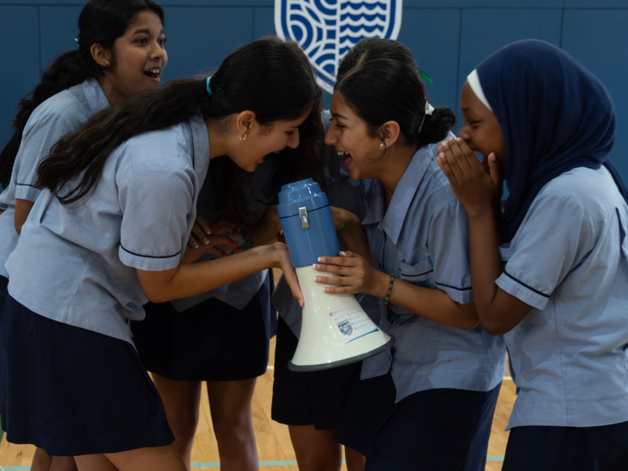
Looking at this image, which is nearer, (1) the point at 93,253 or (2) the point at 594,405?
(2) the point at 594,405

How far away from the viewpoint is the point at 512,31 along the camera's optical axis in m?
9.32

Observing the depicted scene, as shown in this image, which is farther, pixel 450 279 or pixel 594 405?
pixel 450 279

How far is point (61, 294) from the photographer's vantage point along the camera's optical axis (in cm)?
181

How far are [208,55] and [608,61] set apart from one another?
189 inches

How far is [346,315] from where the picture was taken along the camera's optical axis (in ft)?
5.70

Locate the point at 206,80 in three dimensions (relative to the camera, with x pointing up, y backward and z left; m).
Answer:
(0.37, -1.90, 0.26)

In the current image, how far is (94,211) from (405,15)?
7924 millimetres

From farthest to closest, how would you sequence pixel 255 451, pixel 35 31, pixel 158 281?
pixel 35 31
pixel 255 451
pixel 158 281

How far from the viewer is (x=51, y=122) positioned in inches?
90.3

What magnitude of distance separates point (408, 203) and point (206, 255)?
0.68 m

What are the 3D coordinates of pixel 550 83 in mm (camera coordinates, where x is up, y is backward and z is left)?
(287, -1477, -448)

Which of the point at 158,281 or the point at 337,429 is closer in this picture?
the point at 158,281

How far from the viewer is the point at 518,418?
1593 millimetres

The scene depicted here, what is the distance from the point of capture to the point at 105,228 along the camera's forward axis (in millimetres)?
1774

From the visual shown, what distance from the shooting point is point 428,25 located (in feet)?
30.2

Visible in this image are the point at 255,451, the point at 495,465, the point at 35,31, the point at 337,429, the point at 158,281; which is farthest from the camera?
the point at 35,31

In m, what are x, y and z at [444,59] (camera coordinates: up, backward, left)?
(2.10, -9.30, -1.55)

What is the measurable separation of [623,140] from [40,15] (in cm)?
701

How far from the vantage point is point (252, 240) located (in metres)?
2.29

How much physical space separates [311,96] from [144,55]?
1.02 meters

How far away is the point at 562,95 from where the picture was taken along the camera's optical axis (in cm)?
147

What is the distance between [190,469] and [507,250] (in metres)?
1.89
